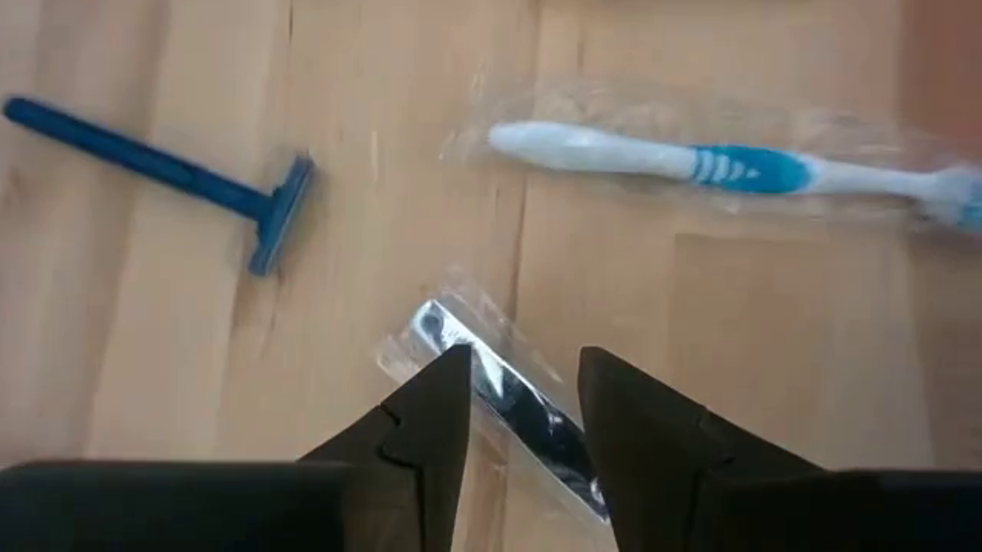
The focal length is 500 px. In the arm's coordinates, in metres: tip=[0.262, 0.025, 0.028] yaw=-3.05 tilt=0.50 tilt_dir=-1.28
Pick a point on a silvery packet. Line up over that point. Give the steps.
Silvery packet: pixel (499, 391)
Where the gripper would land: (536, 359)
Error right in the image ≈ -0.011 m
Error up in the image ≈ -0.010 m
Image right, in the arm's axes = (cos(yaw), sin(yaw)) = (cos(-3.05), sin(-3.05)) = (-0.996, -0.091)
Image up, in the arm's axes = (-sin(yaw), cos(yaw)) = (0.091, -0.996)
Move = error right · image right + error up · image up = -0.011 · (-0.996, -0.091) + (-0.010) · (0.091, -0.996) = (0.010, 0.011) m
New position = tip + move = (0.262, 0.025) + (0.010, 0.011) = (0.272, 0.036) m
Length of the move = √(0.010² + 0.011²) = 0.015 m
Lined up already (within 0.02 m)? 0.015 < 0.02, so yes
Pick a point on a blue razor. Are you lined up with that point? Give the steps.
Blue razor: pixel (171, 169)
Where the gripper would land: (536, 359)
Error right in the image ≈ -0.113 m
Error up in the image ≈ 0.058 m
Image right, in the arm's axes = (cos(yaw), sin(yaw)) = (cos(-3.05), sin(-3.05)) = (-0.996, -0.091)
Image up, in the arm's axes = (-sin(yaw), cos(yaw)) = (0.091, -0.996)
Move = error right · image right + error up · image up = -0.113 · (-0.996, -0.091) + 0.058 · (0.091, -0.996) = (0.118, -0.047) m
New position = tip + move = (0.262, 0.025) + (0.118, -0.047) = (0.380, -0.022) m
Length of the move = √(0.118² + (-0.047)²) = 0.127 m
Lined up (within 0.02 m)? 0.127 ≥ 0.02, so no
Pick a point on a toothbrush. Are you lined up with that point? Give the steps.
Toothbrush: pixel (720, 161)
Where the gripper would land: (536, 359)
Error right in the image ≈ 0.055 m
Error up in the image ≈ 0.058 m
Image right, in the arm's axes = (cos(yaw), sin(yaw)) = (cos(-3.05), sin(-3.05)) = (-0.996, -0.091)
Image up, in the arm's axes = (-sin(yaw), cos(yaw)) = (0.091, -0.996)
Move = error right · image right + error up · image up = 0.055 · (-0.996, -0.091) + 0.058 · (0.091, -0.996) = (-0.050, -0.063) m
New position = tip + move = (0.262, 0.025) + (-0.050, -0.063) = (0.212, -0.038) m
Length of the move = √((-0.050)² + (-0.063)²) = 0.080 m
Lined up (within 0.02 m)? 0.080 ≥ 0.02, so no
